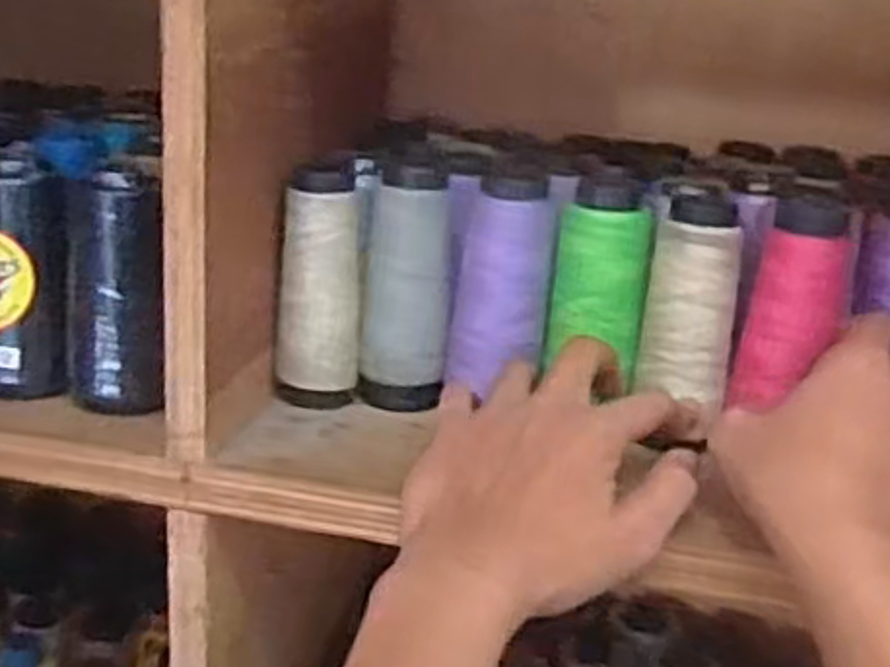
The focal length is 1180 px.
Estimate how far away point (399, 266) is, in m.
0.559
